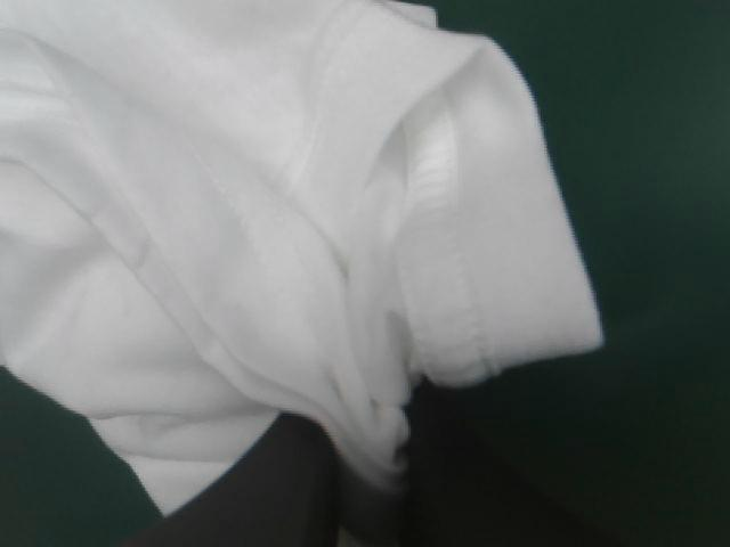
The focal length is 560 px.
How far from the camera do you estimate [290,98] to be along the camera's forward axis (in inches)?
4.43

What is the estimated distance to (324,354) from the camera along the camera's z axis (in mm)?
101

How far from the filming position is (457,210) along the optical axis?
0.107 metres

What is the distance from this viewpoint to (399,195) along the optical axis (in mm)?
109

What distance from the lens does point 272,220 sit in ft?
0.356

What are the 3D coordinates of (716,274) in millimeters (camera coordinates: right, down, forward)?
(56, 4, 90)

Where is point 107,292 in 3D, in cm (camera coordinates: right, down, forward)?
(-5.2, 0.9, 11.6)

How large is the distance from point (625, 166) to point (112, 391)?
0.348ft

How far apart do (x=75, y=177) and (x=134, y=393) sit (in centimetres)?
4.5

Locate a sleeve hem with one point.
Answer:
(502, 286)

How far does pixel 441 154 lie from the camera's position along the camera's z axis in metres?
0.108

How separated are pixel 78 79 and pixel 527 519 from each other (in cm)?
11.3

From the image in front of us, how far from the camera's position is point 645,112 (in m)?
0.094

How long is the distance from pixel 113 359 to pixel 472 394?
72 millimetres

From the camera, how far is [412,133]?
0.109m
